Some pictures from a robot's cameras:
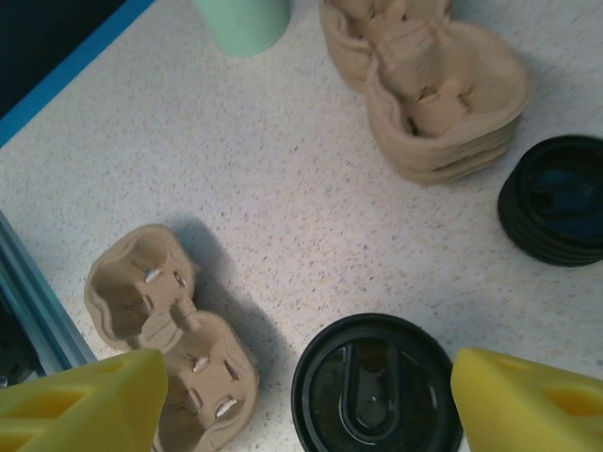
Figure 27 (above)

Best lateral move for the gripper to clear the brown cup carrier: right.
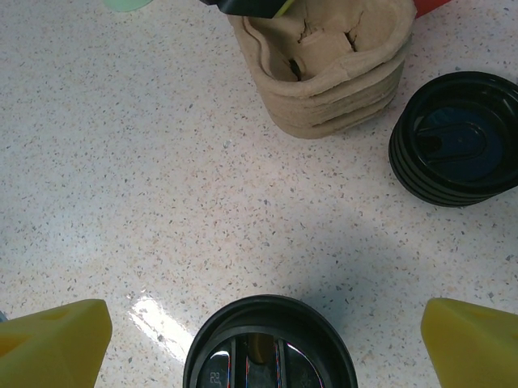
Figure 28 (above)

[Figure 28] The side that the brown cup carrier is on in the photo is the right.
